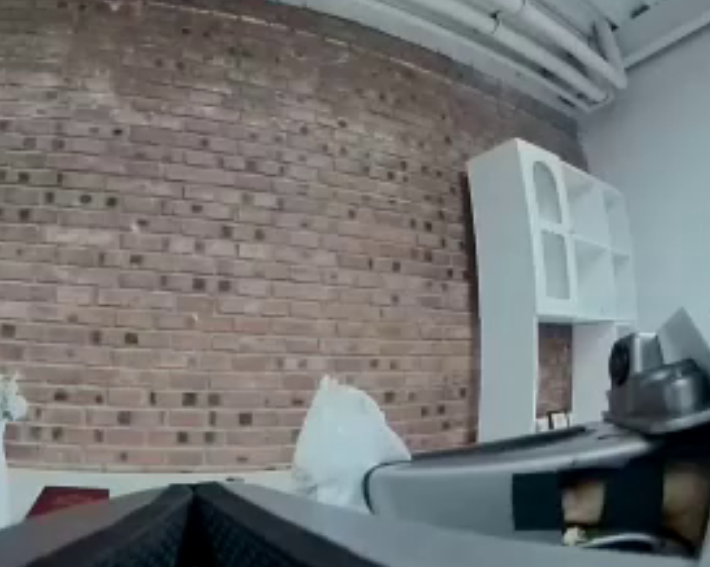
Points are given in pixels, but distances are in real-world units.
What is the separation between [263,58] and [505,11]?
1.212 meters

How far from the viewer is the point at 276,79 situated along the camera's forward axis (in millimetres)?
1412

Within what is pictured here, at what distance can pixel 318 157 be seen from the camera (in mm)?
1450

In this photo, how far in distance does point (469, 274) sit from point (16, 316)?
1719 mm

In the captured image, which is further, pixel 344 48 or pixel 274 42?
pixel 344 48

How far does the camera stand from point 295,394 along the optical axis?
1.266 meters

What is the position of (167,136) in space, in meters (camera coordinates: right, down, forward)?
(-0.575, -0.495, 1.137)

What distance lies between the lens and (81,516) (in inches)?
2.75

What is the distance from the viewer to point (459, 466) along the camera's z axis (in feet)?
0.475

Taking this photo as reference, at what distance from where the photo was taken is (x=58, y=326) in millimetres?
874

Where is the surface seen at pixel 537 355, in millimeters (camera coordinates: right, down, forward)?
(664, 247, 1487)

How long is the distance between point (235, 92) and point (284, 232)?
1.801 ft

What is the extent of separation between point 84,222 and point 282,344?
0.737m

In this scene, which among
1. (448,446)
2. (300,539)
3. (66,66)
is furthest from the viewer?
(448,446)

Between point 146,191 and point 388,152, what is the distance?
0.988 m

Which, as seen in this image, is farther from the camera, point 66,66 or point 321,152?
point 321,152

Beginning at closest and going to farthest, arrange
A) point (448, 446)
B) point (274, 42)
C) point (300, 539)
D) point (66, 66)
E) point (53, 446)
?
point (300, 539)
point (53, 446)
point (66, 66)
point (274, 42)
point (448, 446)

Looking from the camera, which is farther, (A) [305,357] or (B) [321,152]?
(B) [321,152]

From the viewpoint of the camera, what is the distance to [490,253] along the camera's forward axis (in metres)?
1.680

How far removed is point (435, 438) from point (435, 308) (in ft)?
1.661

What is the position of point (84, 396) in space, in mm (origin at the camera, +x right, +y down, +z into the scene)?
(-731, 332, 893)

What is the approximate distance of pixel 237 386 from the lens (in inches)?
45.68

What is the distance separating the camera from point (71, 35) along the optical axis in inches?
38.84
